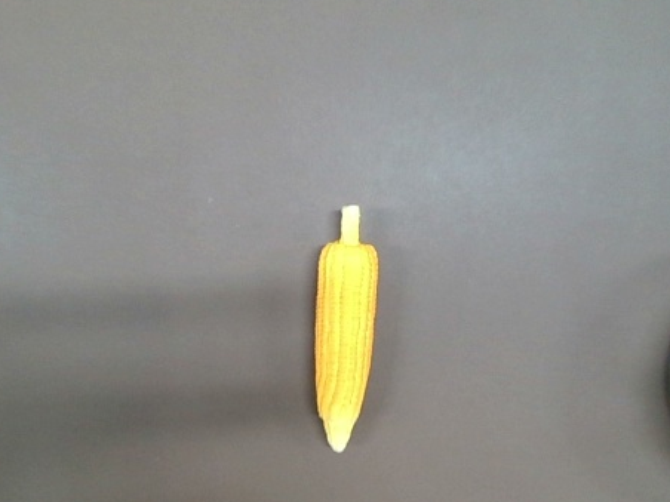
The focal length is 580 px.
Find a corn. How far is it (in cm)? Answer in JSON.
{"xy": [347, 325], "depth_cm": 44.4}
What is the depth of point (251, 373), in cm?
50.3
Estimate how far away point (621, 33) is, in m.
0.447
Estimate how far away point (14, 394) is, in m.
0.509
